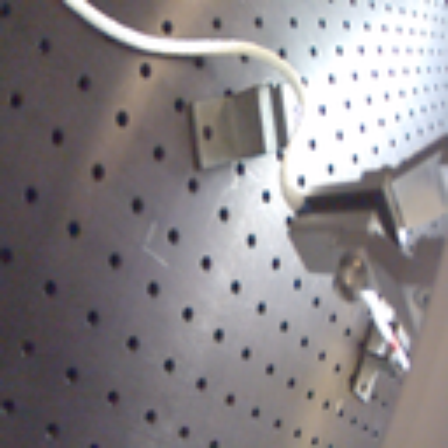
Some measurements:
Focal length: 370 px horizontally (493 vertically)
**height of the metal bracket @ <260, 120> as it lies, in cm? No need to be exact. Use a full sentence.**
In this pose, the height of the metal bracket @ <260, 120> is 3 centimeters.

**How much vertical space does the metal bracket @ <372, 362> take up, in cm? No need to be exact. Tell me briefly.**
The metal bracket @ <372, 362> rises 2 centimeters from the table.

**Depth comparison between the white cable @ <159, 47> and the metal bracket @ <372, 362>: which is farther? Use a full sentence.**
Depth comparison of the white cable @ <159, 47> and the metal bracket @ <372, 362>: the farther is the metal bracket.

